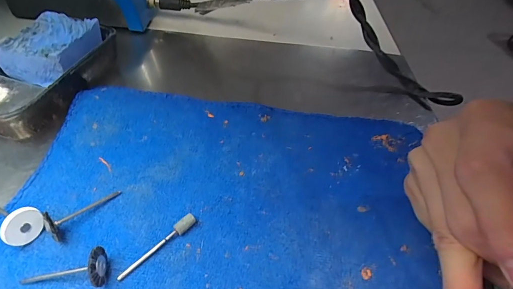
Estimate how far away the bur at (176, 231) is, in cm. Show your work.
Edges: (118, 281), (194, 216)
Physical size: about 5.5 cm
Size in the image = sqrt((194 - 118)^2 + (281 - 216)^2) = 100 px
Focal length: about 310 px
Distance = focal length * physical size / size in the image = 310 * 5.5 / 100 = 17.1 cm
